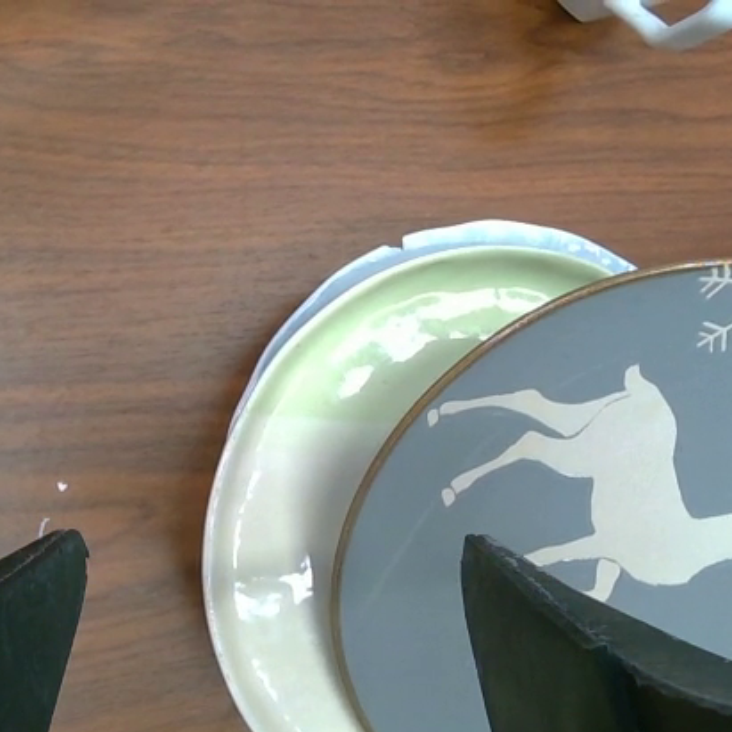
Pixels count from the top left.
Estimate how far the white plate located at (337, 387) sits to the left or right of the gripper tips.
About 1.7 cm to the right.
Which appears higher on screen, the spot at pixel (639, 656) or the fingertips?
The fingertips are higher in the image.
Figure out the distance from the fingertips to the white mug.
About 23.6 cm straight-line.
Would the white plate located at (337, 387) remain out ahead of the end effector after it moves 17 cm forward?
no
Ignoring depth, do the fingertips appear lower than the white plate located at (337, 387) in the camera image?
Yes.
